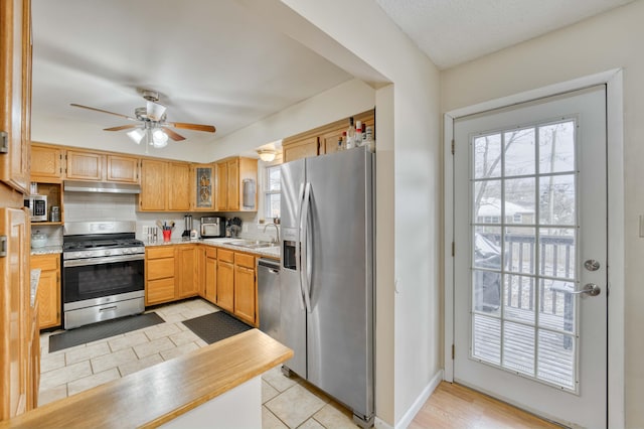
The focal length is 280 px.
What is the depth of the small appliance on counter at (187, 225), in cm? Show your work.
Opposite edges: (189, 213), (186, 238)
Real size ≈ 42.0 cm
Size in the image = √((189 - 186)² + (238 - 213)²) = 25 px
Depth = focal length · real size / size in the image = 280 · 42.0 / 25 = 470.4 cm
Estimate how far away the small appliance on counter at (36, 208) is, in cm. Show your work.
Opposite edges: (36, 194), (36, 222)
Real size ≈ 32.7 cm
Size in the image = 222 - 194 = 28 px
Depth = focal length · real size / size in the image = 280 · 32.7 / 28 = 327.0 cm
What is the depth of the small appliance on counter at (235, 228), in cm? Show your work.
Opposite edges: (235, 216), (235, 237)
Real size ≈ 35.2 cm
Size in the image = 237 - 216 = 21 px
Depth = focal length · real size / size in the image = 280 · 35.2 / 21 = 469.3 cm
